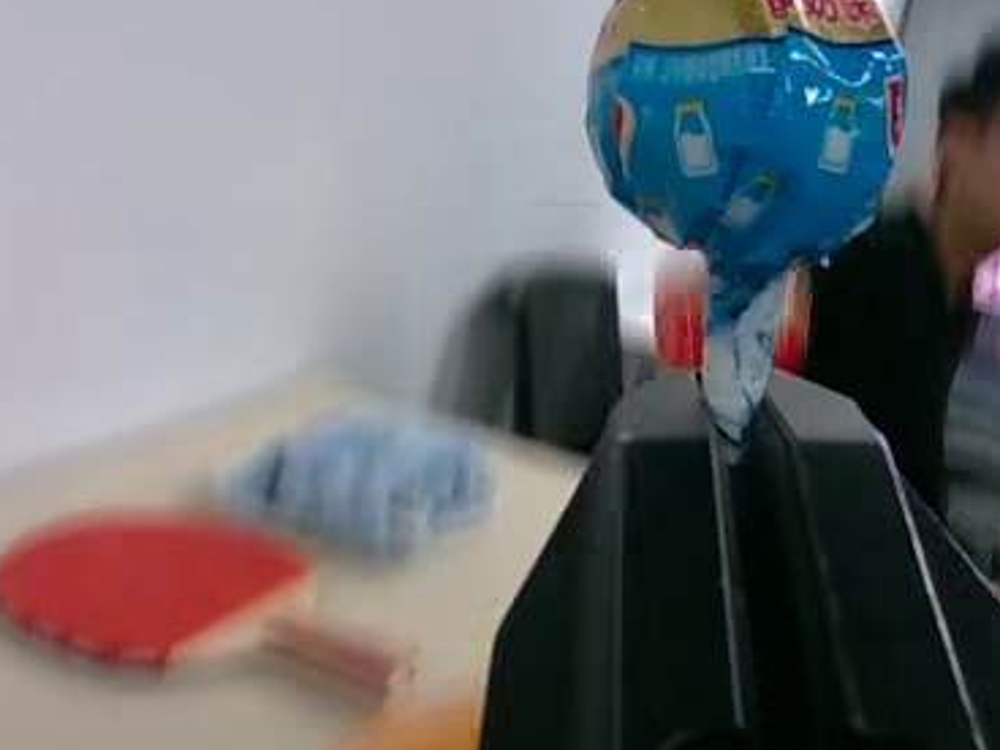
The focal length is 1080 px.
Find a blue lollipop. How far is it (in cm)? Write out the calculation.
Pixel: (743, 137)
Edge pixels: (645, 223), (904, 104)
Size in pixels = √((904 − 645)² + (223 − 104)²) = 285 px
Actual size ≈ 2.4 cm
Distance from the camera = focal length × actual size / size in pixels = 1080 × 2.4 / 285 = 9.1 cm
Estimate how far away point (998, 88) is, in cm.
101.0
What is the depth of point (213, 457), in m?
0.708
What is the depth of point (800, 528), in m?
0.070
